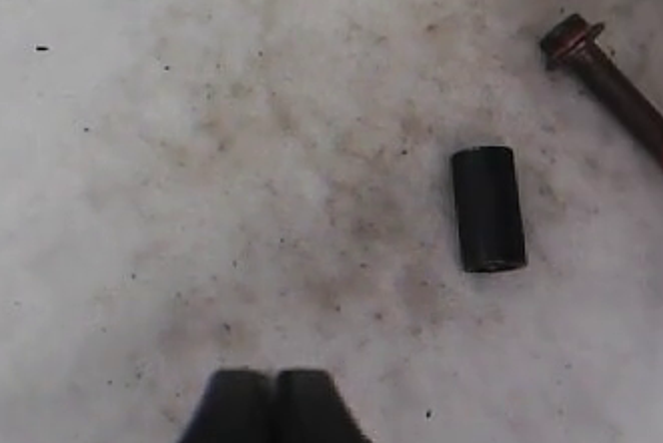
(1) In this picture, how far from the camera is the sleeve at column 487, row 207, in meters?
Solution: 0.276 m
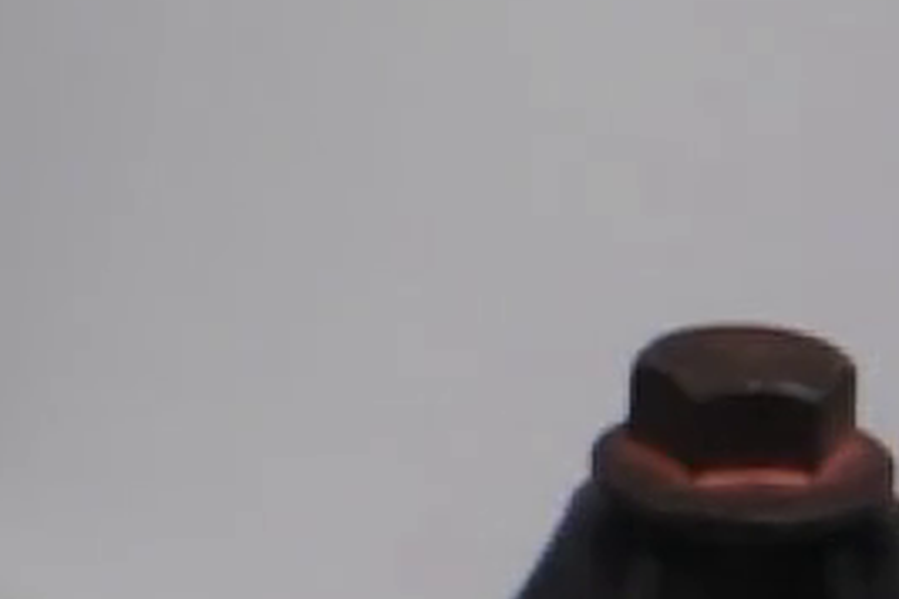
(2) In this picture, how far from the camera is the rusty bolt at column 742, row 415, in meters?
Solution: 0.104 m
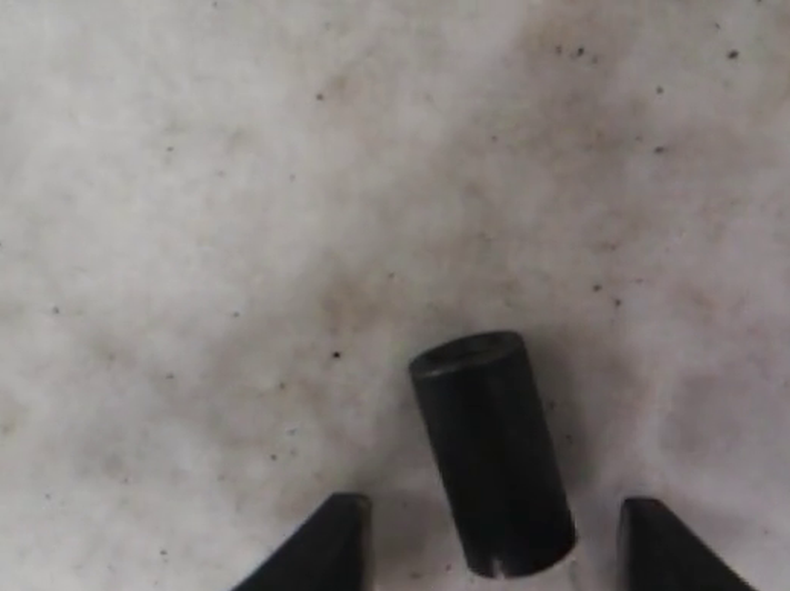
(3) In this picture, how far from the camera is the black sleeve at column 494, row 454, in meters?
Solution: 0.107 m
